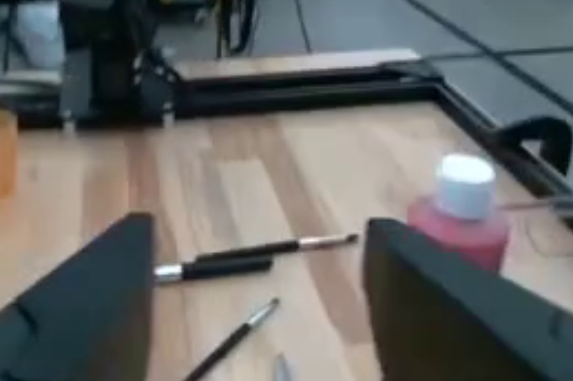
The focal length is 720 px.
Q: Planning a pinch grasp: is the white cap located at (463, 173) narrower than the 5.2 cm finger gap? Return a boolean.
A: True
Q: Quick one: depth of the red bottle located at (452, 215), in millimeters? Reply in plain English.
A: The red bottle located at (452, 215) is at a depth of 355 mm.
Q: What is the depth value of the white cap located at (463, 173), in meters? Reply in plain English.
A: The white cap located at (463, 173) lies at roughly 0.351 m from the camera.
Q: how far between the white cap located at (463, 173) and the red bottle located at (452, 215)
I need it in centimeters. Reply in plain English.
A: The vector from the white cap located at (463, 173) to the red bottle located at (452, 215) has a length of 2.2 cm.
